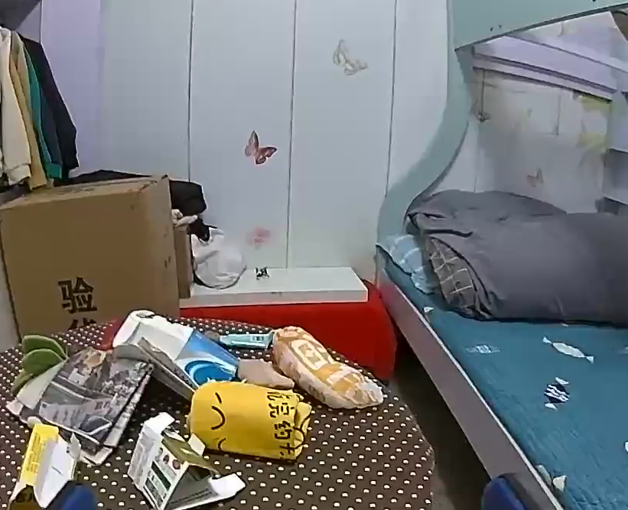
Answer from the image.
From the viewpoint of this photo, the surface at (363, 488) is 0.3 m away.
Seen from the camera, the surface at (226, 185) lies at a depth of 1.8 m.
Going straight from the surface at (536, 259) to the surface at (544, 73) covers 1.0 m.
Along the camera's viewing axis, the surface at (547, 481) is 0.7 m out.
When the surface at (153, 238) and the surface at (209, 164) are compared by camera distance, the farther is the surface at (209, 164).
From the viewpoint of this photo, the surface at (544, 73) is 1.8 m away.
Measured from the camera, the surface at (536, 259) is 1.4 m away.
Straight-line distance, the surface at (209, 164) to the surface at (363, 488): 1.6 m.
